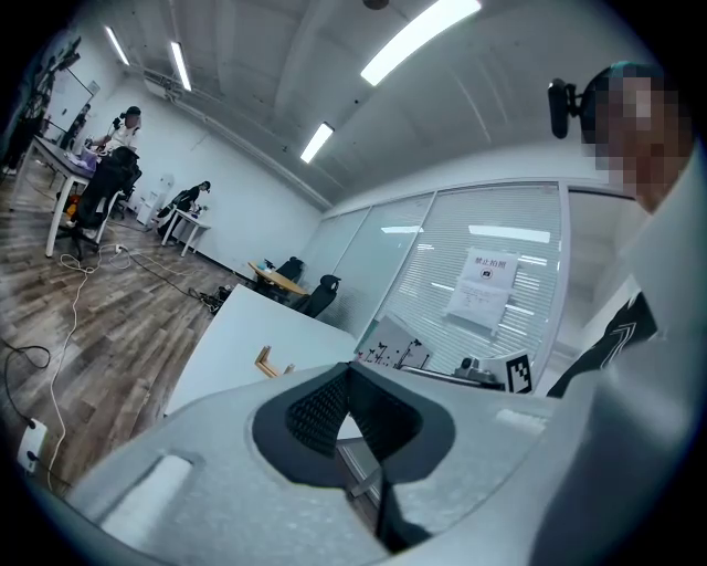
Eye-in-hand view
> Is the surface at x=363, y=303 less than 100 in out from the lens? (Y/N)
Y
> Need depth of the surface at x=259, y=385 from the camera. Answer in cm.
The camera is 7.2 cm from the surface at x=259, y=385.
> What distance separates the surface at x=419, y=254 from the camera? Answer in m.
Approximately 1.358 m.
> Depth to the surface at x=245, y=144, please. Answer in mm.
It's 2851 mm away.
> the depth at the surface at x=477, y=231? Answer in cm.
The depth is 101.9 cm.
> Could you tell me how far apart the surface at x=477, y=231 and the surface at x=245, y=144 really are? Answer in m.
About 4.791 m.
